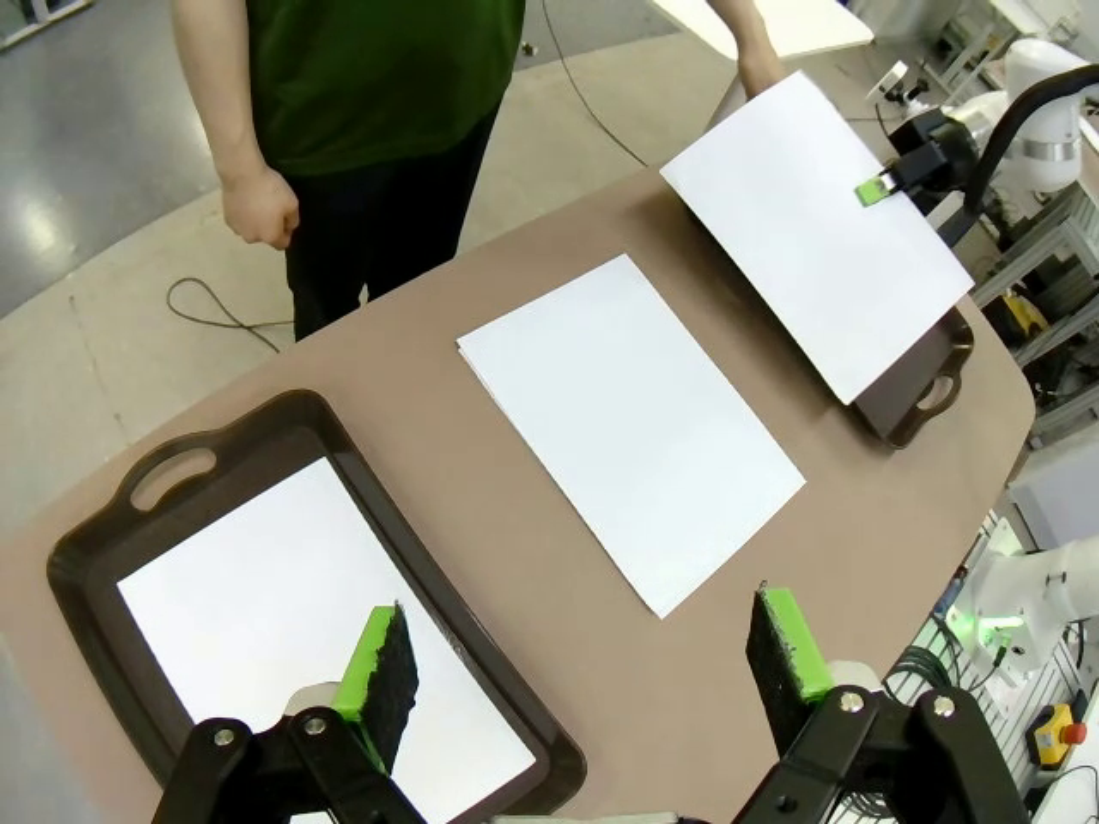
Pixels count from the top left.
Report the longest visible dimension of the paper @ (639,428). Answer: That's around 30.0 cm.
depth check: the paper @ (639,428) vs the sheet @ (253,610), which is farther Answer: The paper is deeper.
